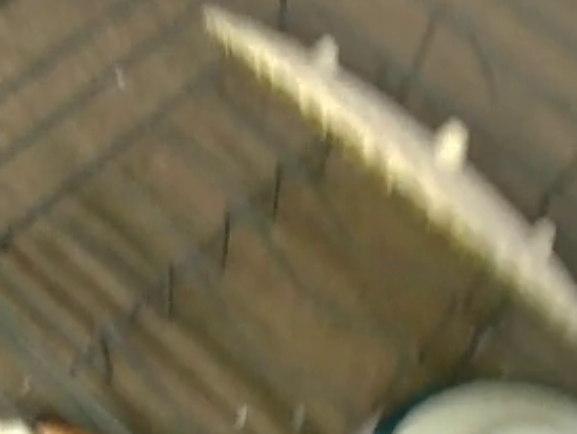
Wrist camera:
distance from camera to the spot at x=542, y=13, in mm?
438 mm
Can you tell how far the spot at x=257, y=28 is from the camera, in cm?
41.5 cm
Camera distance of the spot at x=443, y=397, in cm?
27.3 cm
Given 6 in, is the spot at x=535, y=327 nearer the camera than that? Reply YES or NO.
NO
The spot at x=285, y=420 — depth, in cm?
32.9 cm
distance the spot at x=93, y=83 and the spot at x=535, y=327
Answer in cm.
23.2 cm
